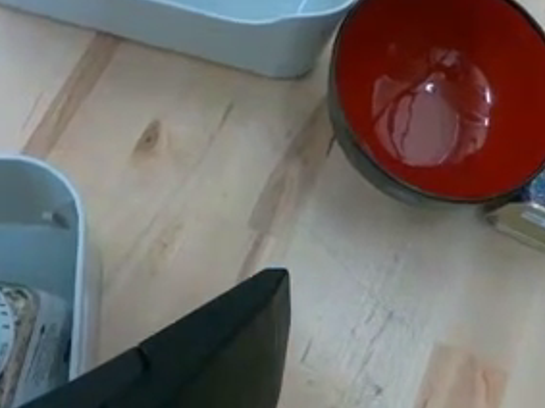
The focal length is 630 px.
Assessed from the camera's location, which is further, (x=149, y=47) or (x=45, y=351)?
(x=149, y=47)

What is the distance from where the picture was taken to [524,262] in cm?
32.3

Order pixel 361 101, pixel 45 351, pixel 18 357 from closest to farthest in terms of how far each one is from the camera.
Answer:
1. pixel 18 357
2. pixel 45 351
3. pixel 361 101

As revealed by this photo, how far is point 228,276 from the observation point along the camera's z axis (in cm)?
31.0

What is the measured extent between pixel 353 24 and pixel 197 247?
129 mm

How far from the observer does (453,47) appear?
0.302 m

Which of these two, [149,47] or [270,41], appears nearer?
[270,41]

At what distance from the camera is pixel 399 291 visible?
0.314 meters

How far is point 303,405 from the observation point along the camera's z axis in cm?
29.9

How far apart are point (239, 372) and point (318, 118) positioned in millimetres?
258

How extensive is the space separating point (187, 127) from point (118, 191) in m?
0.045

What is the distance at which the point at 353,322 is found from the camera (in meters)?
0.309

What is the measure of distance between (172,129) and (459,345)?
0.181 metres

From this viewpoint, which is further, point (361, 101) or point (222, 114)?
point (222, 114)

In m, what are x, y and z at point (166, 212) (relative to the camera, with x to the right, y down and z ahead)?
(-0.049, 0.004, 0.315)

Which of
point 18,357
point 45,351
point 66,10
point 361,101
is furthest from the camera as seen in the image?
point 66,10

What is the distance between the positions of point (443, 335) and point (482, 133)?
0.105 m

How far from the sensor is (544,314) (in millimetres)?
317

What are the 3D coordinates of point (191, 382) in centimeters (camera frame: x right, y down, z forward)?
(-0.8, 1.9, 7.1)

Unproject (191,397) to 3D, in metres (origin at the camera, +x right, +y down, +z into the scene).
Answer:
(-0.008, 0.021, 0.071)

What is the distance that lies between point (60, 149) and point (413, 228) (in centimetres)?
17.6

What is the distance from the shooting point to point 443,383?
1.001 ft

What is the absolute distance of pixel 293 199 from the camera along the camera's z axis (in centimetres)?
32.1
